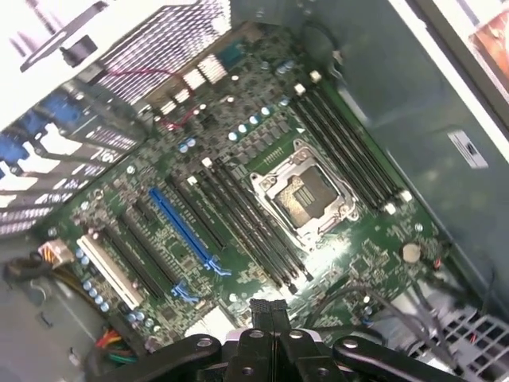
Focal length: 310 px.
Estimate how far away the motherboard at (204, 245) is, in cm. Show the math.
Real size ≈ 31.9 cm
Edges: (110, 317), (362, 128)
Size in pixels = √((362 − 110)² + (317 − 128)²) = 315 px
Depth = focal length × real size / size in pixels = 310 × 31.9 / 315 = 31.4 cm
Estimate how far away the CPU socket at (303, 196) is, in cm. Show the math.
Real size ≈ 7.5 cm
Edges: (277, 220), (332, 170)
Size in pixels = √((332 − 277)² + (220 − 170)²) = 74 px
Depth = focal length × real size / size in pixels = 310 × 7.5 / 74 = 31.4 cm
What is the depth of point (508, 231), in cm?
22.9
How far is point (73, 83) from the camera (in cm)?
18.8
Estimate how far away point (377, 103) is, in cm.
27.5
